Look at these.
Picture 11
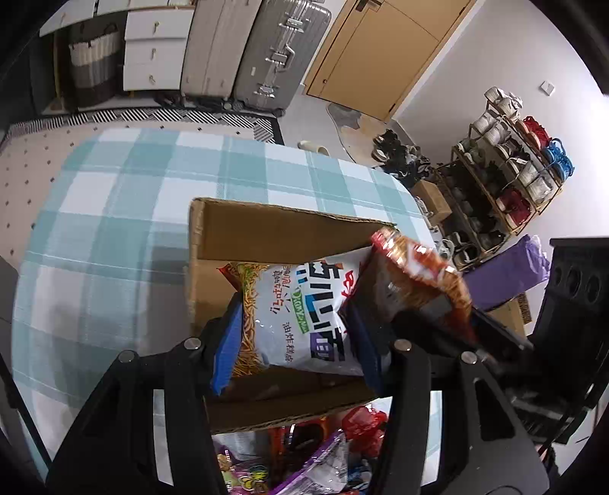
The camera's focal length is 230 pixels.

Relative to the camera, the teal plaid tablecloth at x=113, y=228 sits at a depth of 26 cm.
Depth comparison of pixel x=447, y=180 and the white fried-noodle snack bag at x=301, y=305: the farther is pixel x=447, y=180.
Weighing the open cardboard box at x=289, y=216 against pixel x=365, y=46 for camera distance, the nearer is the open cardboard box at x=289, y=216.
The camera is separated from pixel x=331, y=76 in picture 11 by 199 cm.
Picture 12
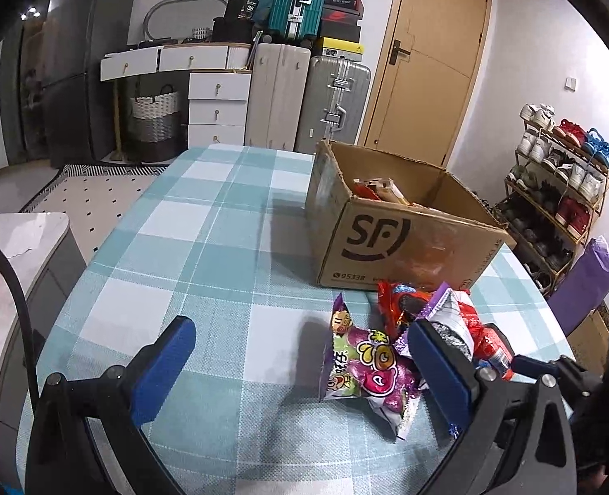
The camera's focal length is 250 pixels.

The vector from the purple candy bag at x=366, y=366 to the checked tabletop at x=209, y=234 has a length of 26 cm.
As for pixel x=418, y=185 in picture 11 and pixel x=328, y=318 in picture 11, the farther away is pixel x=418, y=185 in picture 11.
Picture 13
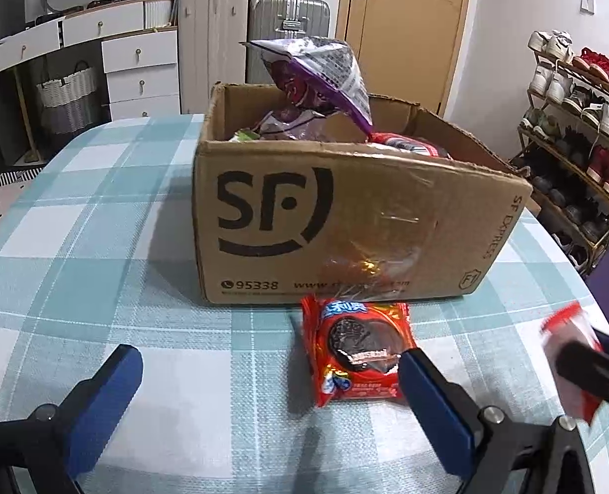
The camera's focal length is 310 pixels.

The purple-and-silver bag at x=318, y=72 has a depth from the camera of 19 cm.
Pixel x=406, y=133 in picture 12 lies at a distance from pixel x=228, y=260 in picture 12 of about 275 cm.
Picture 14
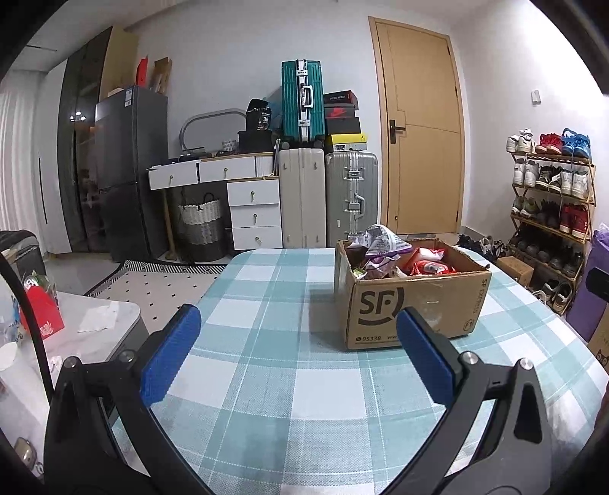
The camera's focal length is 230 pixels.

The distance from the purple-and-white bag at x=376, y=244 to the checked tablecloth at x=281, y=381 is 26 cm.
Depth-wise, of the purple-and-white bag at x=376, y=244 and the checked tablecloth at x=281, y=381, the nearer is the checked tablecloth.
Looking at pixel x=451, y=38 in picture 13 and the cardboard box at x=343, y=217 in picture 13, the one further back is pixel x=451, y=38 in picture 13.
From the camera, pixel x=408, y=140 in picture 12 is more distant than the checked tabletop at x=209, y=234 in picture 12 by 216 cm.
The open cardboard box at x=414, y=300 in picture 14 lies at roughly 28 cm from the camera.
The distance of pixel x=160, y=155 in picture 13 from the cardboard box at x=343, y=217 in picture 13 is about 32 cm.
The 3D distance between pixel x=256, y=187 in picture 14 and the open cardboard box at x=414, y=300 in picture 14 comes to 169 cm.
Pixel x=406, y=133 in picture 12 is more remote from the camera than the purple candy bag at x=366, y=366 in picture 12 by 224 cm.
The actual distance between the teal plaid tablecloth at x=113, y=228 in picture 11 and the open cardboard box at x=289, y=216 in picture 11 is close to 26 cm.
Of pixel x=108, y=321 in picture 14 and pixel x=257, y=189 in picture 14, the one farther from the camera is pixel x=257, y=189 in picture 14.
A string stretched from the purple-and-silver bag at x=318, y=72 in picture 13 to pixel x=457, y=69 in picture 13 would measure 307 cm.
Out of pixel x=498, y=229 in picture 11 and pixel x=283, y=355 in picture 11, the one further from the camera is pixel x=498, y=229 in picture 11.
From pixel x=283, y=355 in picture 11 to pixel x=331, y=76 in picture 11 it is 259 cm.
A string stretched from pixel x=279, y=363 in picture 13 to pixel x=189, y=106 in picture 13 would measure 170 cm.
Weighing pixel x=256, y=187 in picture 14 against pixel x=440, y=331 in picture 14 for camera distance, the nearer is pixel x=440, y=331 in picture 14.
